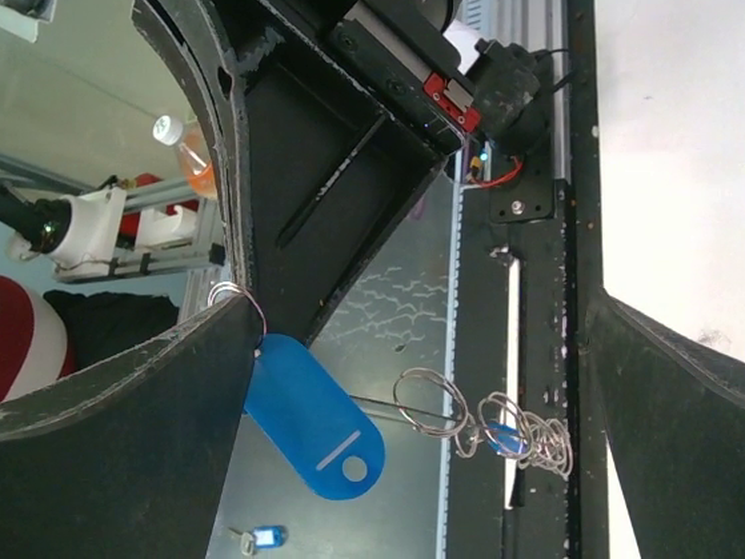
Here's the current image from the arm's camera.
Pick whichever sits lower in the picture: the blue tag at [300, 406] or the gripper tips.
The blue tag at [300, 406].

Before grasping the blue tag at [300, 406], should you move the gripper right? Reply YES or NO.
NO.

